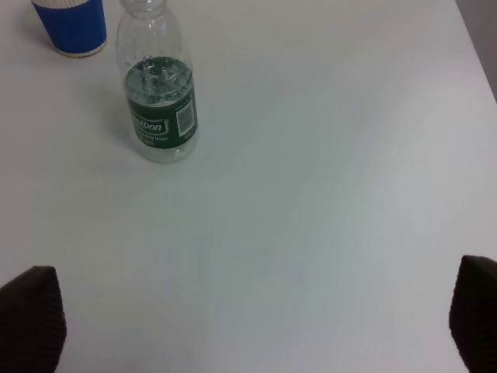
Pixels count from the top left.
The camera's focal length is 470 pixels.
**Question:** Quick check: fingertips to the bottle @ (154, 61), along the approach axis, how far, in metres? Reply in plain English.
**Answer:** Depth-wise, along the approach, the bottle @ (154, 61) lies in front of the fingers by 0.272 m.

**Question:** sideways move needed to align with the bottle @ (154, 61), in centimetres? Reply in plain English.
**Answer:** The off-center distance of the bottle @ (154, 61) from the gripper centerline is 7.4 cm to the left.

